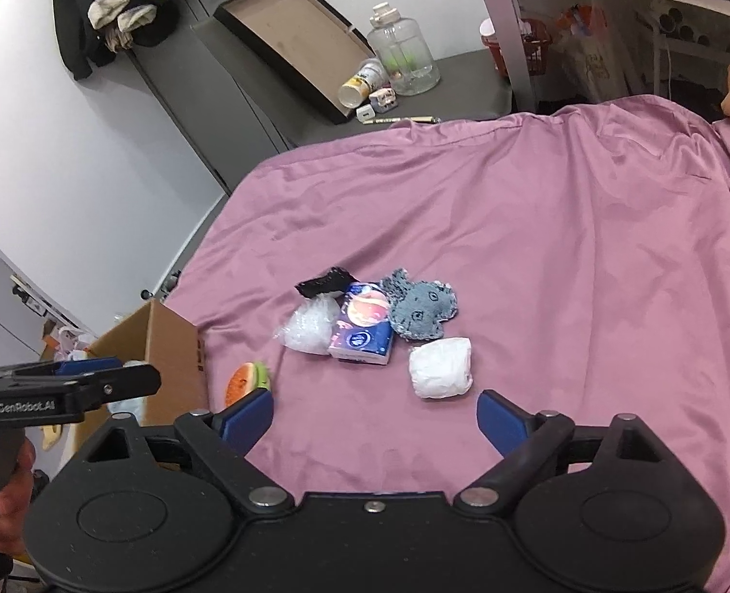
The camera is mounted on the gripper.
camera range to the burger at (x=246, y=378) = 13in
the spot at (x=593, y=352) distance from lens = 9in
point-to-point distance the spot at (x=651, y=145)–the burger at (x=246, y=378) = 21in
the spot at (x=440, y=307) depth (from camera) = 12in
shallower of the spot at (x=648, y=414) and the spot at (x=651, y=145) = the spot at (x=648, y=414)
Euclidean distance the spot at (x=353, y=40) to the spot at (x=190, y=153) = 40in
